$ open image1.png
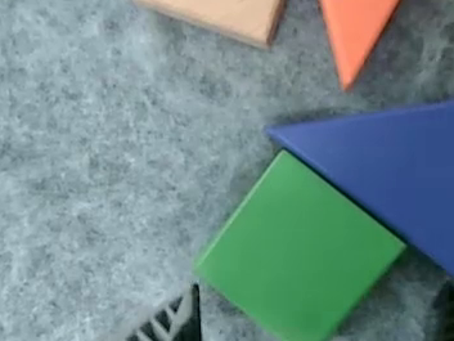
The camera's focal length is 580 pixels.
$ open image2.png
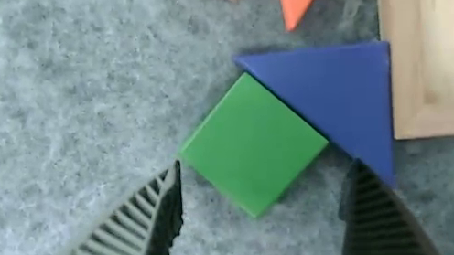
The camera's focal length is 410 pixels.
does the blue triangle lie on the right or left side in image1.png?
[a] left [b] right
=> b
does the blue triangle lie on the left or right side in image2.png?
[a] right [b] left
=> a
